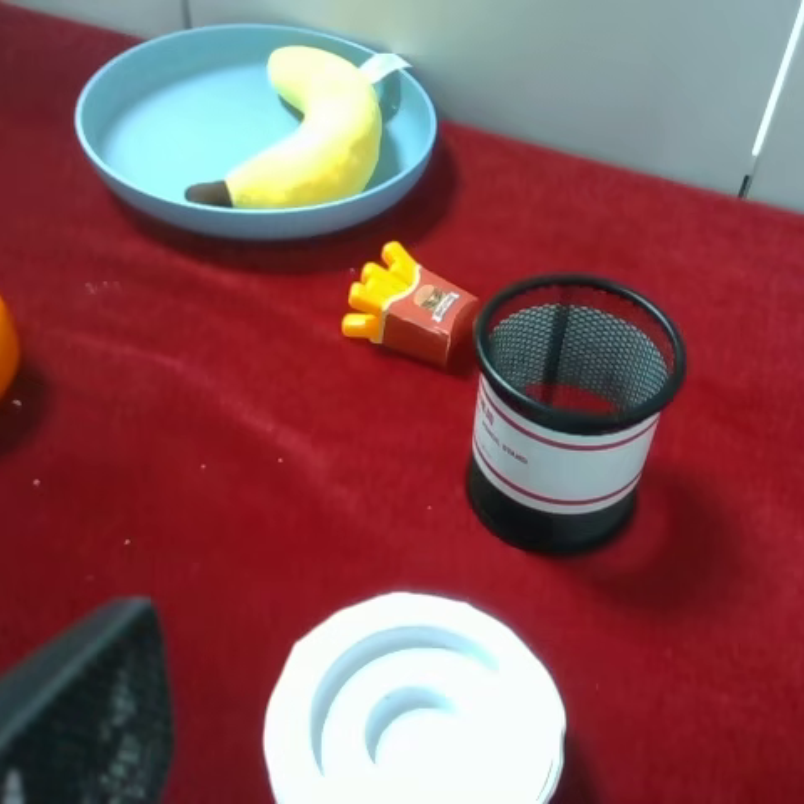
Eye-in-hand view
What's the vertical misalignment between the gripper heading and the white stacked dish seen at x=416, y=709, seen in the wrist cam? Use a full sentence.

In the wrist view, the vertical jog that puts the tool tip in line with the white stacked dish is 17.3 cm down.

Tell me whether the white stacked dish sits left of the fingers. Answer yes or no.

Yes.

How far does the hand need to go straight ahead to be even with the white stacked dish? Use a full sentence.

For the fingertips to be even with the white stacked dish, the arm must advance 20.7 cm.

